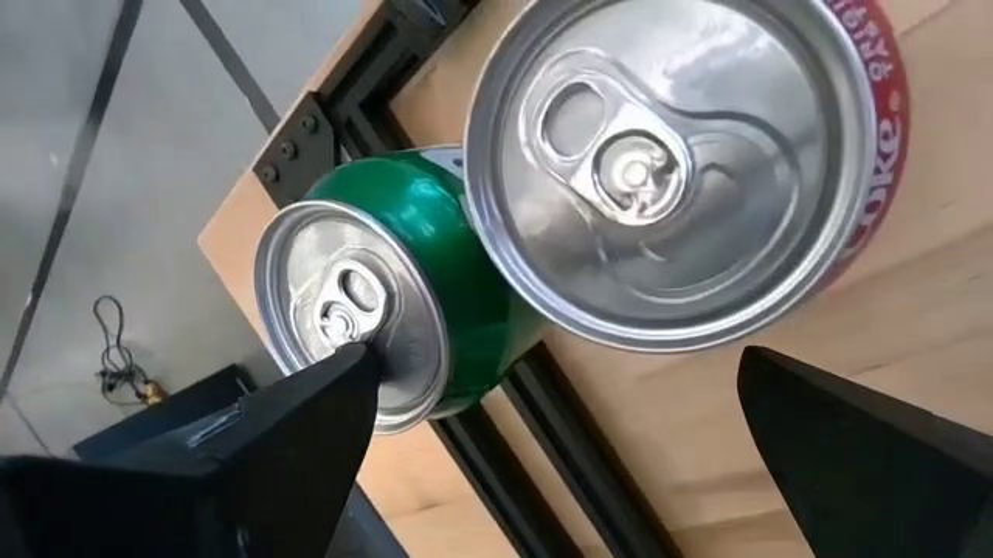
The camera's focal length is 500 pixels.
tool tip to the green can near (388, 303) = 3.7 centimetres
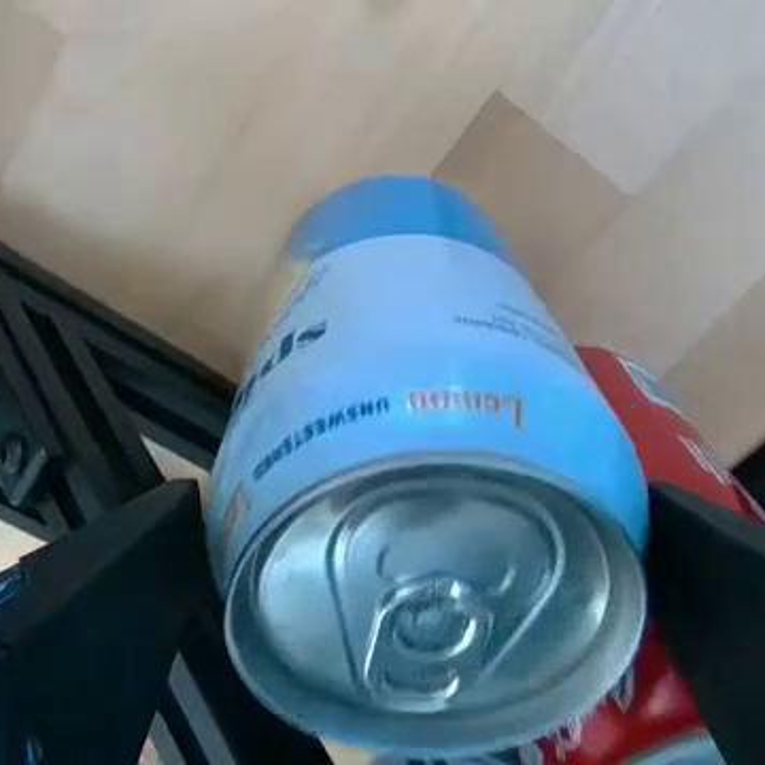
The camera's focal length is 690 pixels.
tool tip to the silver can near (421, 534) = 2.7 centimetres
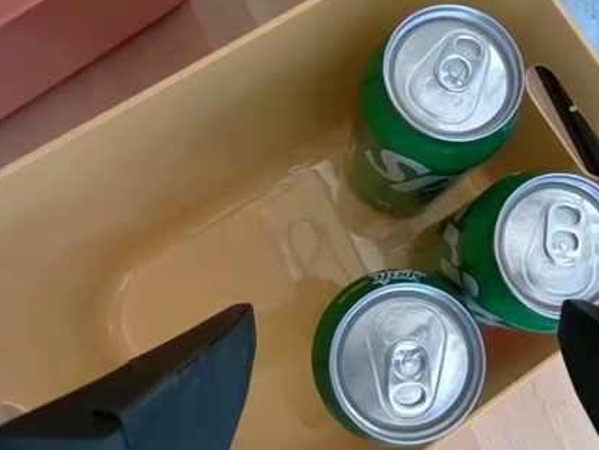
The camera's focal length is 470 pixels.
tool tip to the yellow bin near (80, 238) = 18.3 centimetres
